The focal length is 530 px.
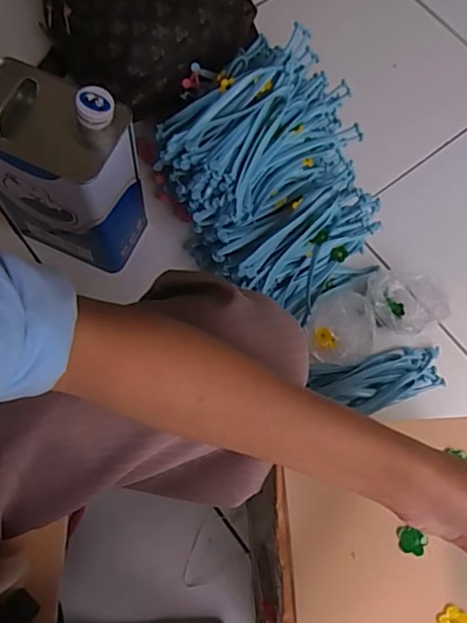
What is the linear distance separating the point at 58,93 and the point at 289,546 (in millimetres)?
490

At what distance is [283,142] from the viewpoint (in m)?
0.682

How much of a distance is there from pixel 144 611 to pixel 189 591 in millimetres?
56

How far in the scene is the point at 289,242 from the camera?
26.97 inches

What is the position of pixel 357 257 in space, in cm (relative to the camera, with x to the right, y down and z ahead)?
(17.2, -7.6, 76.8)

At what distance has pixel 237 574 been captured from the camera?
63.3 cm

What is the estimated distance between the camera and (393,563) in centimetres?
43.5

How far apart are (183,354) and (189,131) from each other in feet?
1.447

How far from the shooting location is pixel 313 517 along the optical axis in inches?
17.25

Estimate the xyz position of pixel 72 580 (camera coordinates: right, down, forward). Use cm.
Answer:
(-19.3, 32.0, 62.6)

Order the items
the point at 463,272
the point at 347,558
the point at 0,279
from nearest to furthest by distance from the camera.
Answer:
the point at 0,279 → the point at 347,558 → the point at 463,272

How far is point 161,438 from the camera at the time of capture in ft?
1.164

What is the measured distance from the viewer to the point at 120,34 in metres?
0.699

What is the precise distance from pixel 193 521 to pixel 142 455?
1.140 ft

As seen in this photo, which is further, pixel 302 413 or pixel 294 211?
pixel 294 211

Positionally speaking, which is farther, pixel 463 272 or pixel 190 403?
pixel 463 272

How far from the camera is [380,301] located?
705mm

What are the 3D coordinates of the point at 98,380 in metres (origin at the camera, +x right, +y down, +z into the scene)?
(-0.076, 0.038, 0.292)

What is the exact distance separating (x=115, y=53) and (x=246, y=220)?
0.948 ft

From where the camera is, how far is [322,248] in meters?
0.691

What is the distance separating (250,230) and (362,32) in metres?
0.432

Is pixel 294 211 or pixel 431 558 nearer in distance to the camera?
pixel 431 558

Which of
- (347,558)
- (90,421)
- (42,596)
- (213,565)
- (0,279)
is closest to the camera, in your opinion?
(0,279)
